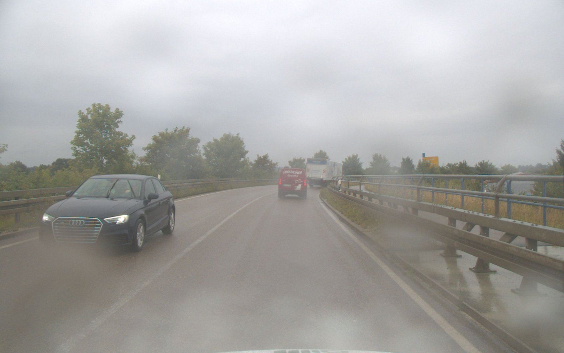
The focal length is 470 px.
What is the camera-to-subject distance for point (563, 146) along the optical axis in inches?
1978

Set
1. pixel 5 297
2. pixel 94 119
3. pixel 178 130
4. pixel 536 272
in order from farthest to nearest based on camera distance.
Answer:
pixel 178 130, pixel 94 119, pixel 5 297, pixel 536 272

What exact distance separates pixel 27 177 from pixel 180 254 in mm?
11676

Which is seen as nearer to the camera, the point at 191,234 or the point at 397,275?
the point at 397,275

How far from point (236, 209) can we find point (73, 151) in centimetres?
1291

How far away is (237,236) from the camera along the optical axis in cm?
1196

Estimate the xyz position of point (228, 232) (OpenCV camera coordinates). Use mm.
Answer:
(-1530, 1479, 12562)

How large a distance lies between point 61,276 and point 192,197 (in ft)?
73.6

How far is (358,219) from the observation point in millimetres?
15655

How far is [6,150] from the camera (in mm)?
17816

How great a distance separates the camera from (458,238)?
7.55 metres

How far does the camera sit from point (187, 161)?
42754 mm

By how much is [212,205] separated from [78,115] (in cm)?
1069

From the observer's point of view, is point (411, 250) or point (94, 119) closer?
point (411, 250)

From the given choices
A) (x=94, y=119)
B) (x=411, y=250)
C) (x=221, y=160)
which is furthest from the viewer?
(x=221, y=160)

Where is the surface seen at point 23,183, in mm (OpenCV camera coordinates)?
(-10208, 351, 18373)

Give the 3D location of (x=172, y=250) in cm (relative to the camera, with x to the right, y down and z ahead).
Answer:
(-230, 147, 954)

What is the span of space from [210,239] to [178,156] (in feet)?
102

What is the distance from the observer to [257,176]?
71.5m

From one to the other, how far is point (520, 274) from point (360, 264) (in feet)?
10.1

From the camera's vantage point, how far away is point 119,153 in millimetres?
28264

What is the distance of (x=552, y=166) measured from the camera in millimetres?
51362
